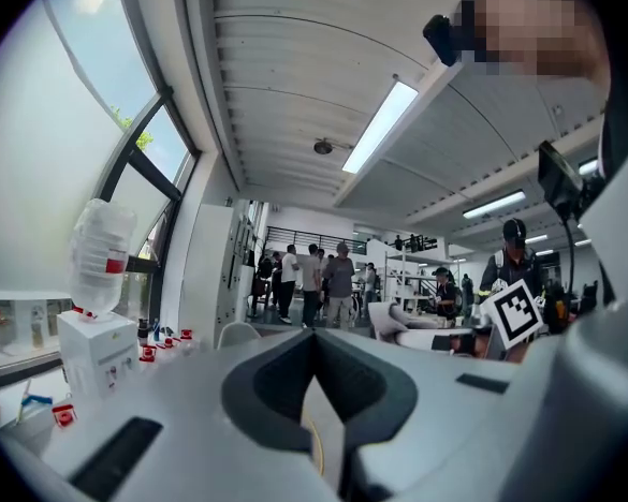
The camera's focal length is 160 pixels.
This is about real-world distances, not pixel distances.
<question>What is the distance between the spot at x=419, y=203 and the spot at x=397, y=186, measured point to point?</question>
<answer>about 2.6ft</answer>
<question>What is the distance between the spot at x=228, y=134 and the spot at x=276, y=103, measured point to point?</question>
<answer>about 2.3ft</answer>
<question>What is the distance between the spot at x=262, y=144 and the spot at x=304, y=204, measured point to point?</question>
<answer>about 4.4ft</answer>
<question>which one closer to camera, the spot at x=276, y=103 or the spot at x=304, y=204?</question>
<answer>the spot at x=276, y=103</answer>
